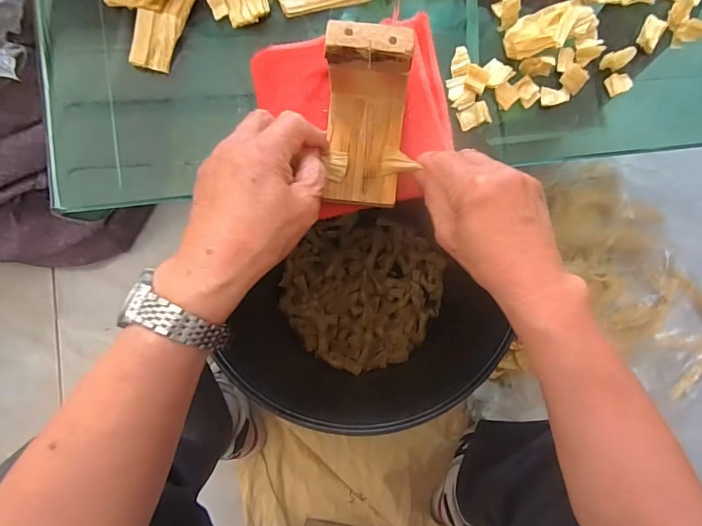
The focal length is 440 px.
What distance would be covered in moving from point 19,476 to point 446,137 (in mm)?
366

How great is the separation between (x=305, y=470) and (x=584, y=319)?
0.604 m

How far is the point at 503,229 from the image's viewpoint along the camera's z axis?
0.287m

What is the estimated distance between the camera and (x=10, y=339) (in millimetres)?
805

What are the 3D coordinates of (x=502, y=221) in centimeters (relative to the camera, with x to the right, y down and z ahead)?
(10.2, -2.7, 28.6)

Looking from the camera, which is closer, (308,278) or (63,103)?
(63,103)

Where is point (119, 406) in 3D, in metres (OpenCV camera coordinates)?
(-0.127, 0.081, 0.252)

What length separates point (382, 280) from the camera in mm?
749

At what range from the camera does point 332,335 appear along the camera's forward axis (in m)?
0.762

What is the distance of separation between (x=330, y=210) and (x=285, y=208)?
0.090 meters

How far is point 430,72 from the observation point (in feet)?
1.265

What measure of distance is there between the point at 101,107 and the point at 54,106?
0.048m

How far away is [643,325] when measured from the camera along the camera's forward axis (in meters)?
0.761

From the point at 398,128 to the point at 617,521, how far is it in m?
0.327

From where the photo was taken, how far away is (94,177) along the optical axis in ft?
1.428

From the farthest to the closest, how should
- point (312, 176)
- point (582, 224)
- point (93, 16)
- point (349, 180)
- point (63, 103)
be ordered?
point (582, 224), point (93, 16), point (63, 103), point (349, 180), point (312, 176)

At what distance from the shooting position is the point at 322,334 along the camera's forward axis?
2.459ft

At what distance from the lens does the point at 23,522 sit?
0.236 meters

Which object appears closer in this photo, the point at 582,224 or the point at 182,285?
the point at 182,285

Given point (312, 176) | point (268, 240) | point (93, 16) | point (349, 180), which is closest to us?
point (268, 240)

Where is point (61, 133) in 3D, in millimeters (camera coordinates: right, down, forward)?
(-247, -110, 414)

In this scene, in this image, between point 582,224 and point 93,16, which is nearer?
point 93,16

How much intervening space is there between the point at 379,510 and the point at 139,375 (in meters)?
0.597
